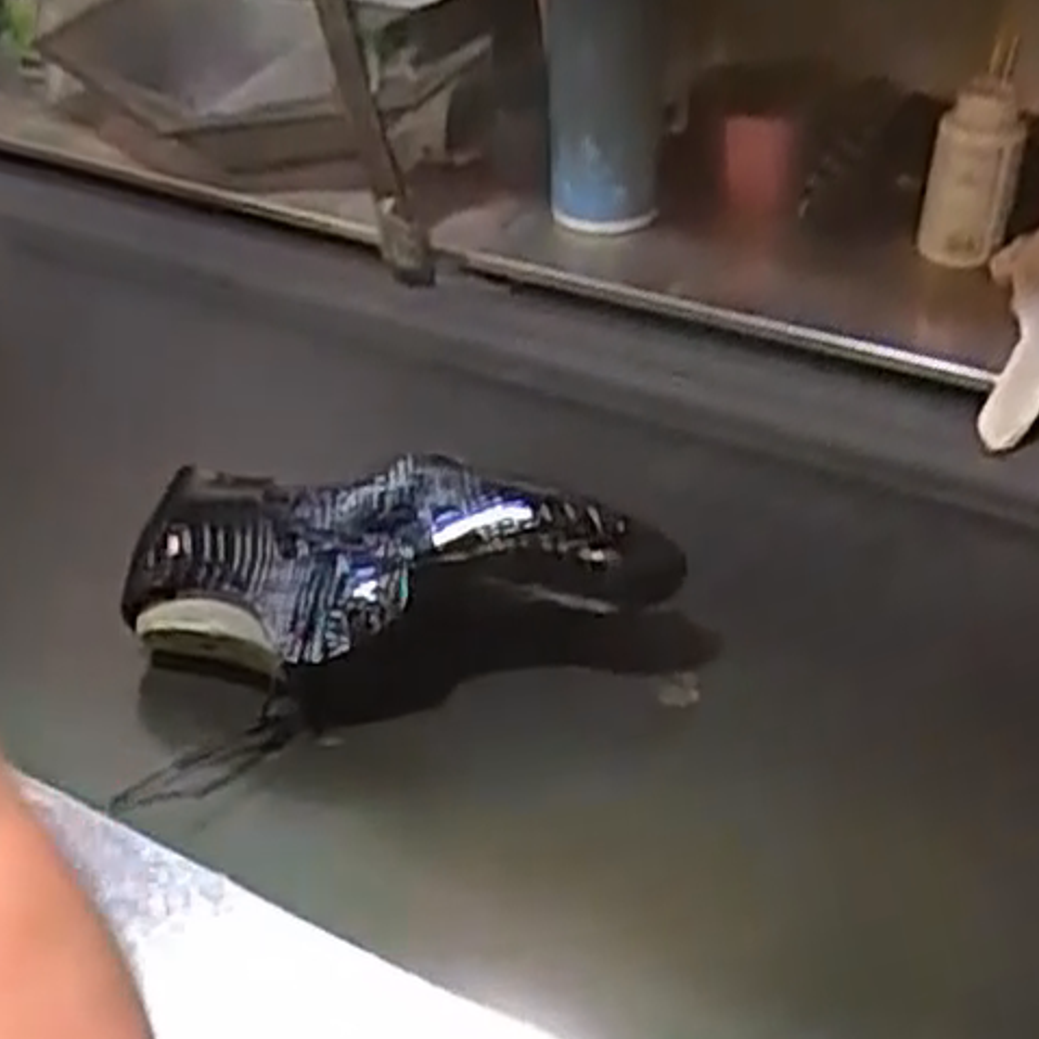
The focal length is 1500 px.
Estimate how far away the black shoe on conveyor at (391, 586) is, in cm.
68.3
